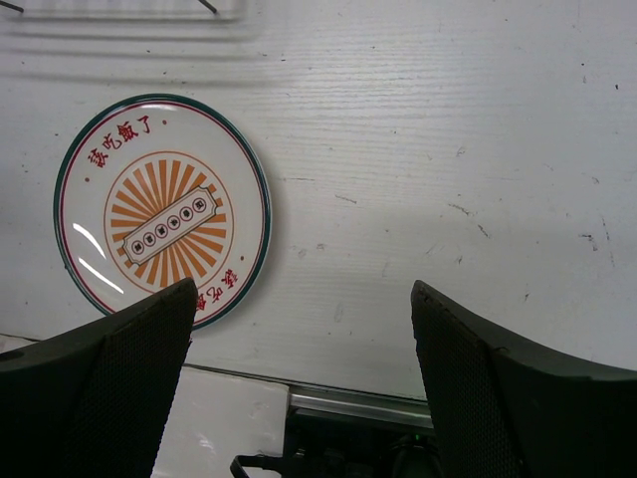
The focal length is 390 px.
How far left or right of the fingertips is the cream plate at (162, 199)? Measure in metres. 0.117 metres to the left
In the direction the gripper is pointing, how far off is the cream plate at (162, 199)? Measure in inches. 5.4 inches
